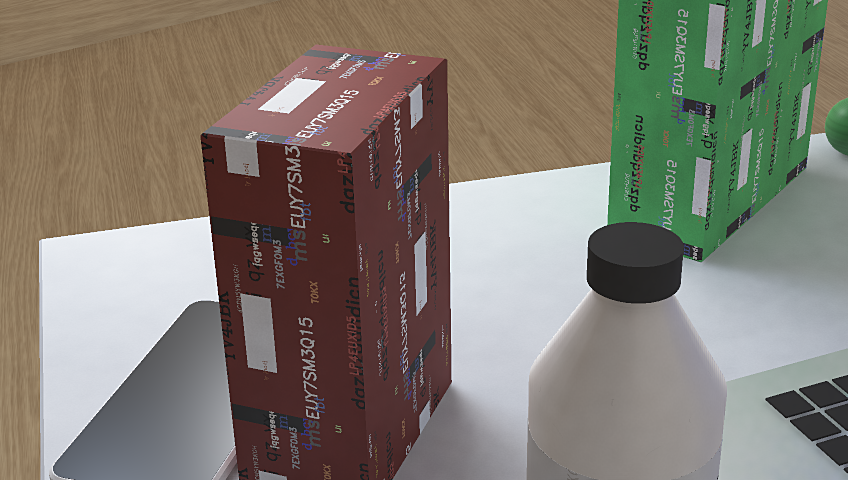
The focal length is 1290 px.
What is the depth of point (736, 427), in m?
0.59
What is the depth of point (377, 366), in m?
0.54
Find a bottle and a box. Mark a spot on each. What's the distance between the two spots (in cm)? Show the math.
Bottle: at (627, 373), depth ~ 40.6 cm
Box: at (333, 262), depth ~ 50.2 cm
Gap across the image ~ 10.4 cm
Depth gap = 50.2 - 40.6 = 9.6 cm
Distance = sqrt(gap across the image**2 + depth gap**2) = sqrt(10.4**2 + 9.6**2) = 14.2 cm
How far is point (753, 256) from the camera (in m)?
0.75
